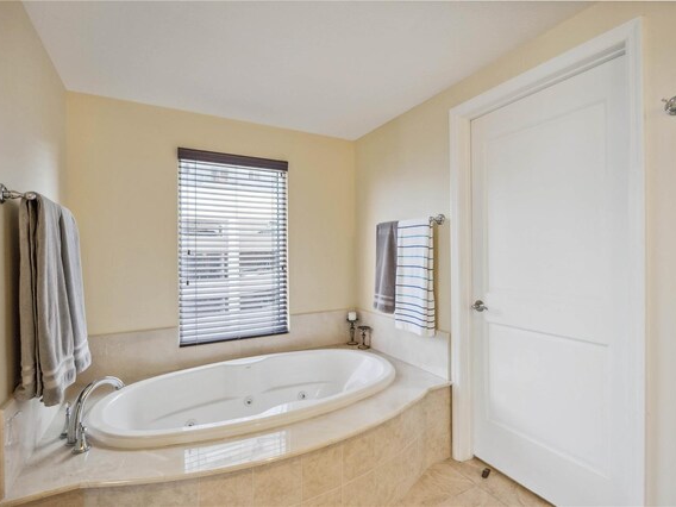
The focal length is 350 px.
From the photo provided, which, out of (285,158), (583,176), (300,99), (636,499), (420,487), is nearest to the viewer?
(636,499)

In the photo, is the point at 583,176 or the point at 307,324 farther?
the point at 307,324

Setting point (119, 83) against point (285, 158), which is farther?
point (285, 158)

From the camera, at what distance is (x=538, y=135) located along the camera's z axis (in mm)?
1708

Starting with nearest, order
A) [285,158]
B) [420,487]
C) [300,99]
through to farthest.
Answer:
[420,487] < [300,99] < [285,158]

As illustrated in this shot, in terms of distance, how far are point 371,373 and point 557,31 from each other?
2109 mm

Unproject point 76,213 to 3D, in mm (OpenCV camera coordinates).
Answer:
(-1560, -238, 2137)

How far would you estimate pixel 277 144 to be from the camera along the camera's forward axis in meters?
2.75

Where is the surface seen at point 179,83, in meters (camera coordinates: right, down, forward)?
(-0.91, -0.97, 2.04)

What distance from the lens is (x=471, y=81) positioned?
6.44 feet

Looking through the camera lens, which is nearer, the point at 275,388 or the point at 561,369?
the point at 561,369

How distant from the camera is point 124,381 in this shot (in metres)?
2.20

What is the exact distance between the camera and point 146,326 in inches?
91.3

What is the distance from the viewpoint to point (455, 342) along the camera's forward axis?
2.08m

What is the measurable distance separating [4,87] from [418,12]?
1.58m

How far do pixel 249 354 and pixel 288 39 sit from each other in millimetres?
2046

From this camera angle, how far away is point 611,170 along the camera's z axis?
4.67 ft

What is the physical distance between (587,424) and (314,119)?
7.88 feet

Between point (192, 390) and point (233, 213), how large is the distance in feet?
4.02

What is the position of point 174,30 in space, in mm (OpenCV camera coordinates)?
(-721, -986, 1568)

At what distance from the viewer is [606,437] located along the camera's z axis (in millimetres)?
1476

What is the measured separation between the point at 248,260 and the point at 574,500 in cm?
233

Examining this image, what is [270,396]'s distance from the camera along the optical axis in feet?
8.08
